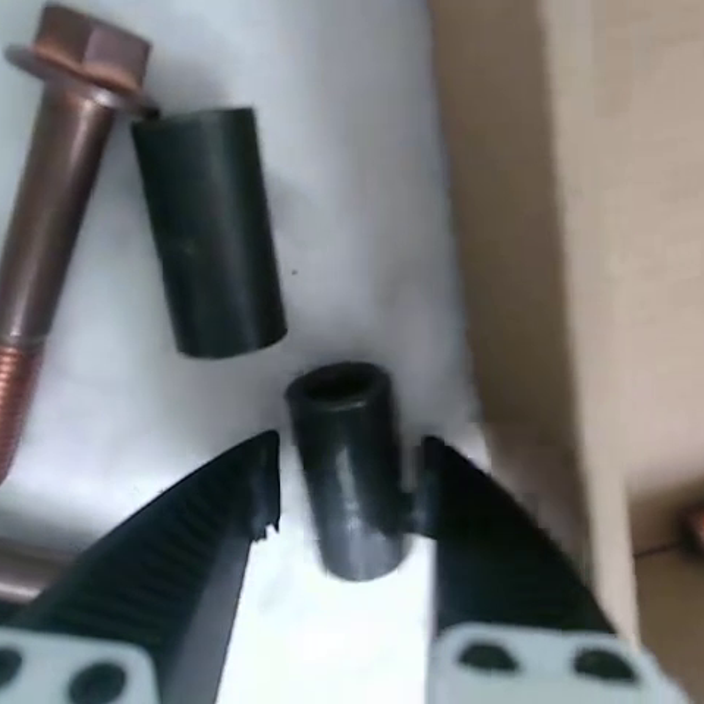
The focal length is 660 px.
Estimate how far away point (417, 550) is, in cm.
13.4
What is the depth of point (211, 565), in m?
0.095
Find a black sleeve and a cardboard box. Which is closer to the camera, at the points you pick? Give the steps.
Black sleeve: pixel (342, 439), depth ~ 11.2 cm
Cardboard box: pixel (566, 220), depth ~ 7.9 cm
Compare the depths: 7.9 < 11.2
Closer: cardboard box
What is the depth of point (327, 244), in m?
0.110
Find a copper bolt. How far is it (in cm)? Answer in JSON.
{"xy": [49, 235], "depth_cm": 9.5}
